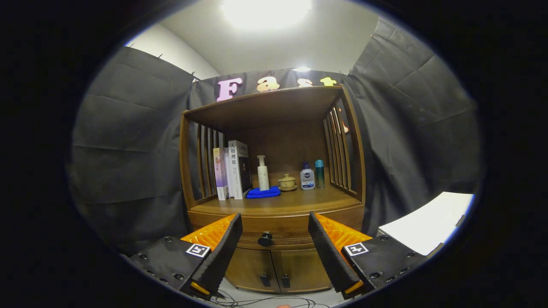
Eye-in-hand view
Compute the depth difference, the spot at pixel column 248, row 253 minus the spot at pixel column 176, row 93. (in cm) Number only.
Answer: -61.0
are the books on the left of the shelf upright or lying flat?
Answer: Standing upright
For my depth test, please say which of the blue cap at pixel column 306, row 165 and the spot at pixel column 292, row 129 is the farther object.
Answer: spot at pixel column 292, row 129
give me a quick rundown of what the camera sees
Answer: A dark brown wooden cabinet stands against black fabric, with its open shelf holding books, a few bottles, a small lidded pot and a blue cloth-like item. Colourful letters are fixed above it and a bright light is on overhead. Two black and orange gripper fingers with square markers reach in from the bottom.
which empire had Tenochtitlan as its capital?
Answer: The Aztec Empire
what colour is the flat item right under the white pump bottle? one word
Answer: Blue
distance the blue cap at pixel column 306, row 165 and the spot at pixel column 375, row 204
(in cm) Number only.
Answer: 83.6
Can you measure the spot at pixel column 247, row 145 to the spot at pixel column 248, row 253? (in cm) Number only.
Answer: 58.5
